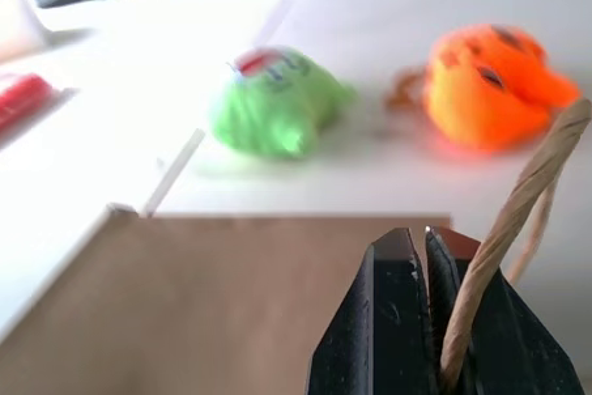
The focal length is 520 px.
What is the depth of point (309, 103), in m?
0.316
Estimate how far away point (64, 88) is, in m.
0.475
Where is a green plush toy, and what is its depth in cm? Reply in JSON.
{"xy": [271, 113], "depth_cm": 30.6}
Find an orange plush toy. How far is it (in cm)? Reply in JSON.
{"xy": [492, 94], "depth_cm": 28.2}
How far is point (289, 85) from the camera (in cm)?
31.3
